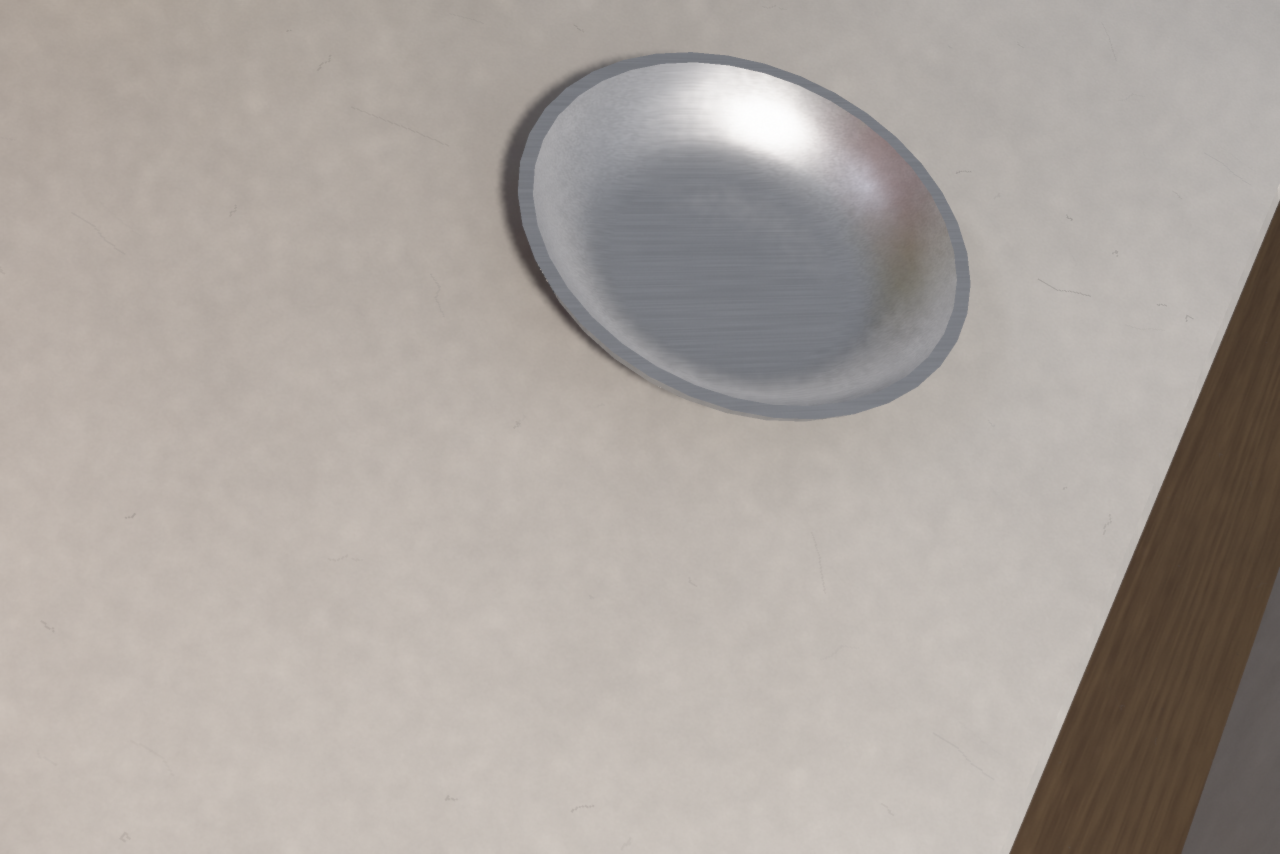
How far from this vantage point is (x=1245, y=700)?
1527 mm

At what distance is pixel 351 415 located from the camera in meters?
0.36

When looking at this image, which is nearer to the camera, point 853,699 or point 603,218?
point 853,699

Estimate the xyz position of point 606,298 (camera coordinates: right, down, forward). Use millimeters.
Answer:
(-7, -25, 383)

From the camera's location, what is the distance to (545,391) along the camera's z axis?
1.219ft

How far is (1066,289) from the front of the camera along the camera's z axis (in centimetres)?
42.7

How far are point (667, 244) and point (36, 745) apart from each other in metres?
0.16

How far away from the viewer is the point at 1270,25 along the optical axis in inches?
19.87

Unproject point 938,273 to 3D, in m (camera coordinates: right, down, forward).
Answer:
(0.061, -0.032, 0.396)

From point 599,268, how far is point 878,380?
0.06 m

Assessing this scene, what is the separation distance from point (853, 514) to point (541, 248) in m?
0.08

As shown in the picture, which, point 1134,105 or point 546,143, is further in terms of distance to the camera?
point 1134,105

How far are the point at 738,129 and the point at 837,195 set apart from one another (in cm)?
2.6

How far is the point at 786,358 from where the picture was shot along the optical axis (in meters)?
0.39

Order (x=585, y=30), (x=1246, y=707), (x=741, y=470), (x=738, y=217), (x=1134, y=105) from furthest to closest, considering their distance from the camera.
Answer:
(x=1246, y=707) → (x=1134, y=105) → (x=585, y=30) → (x=738, y=217) → (x=741, y=470)

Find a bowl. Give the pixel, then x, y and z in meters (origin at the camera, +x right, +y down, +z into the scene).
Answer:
(743, 237), at (0.022, -0.040, 0.404)

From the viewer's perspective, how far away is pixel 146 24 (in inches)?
15.66

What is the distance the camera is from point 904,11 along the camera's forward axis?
0.47m
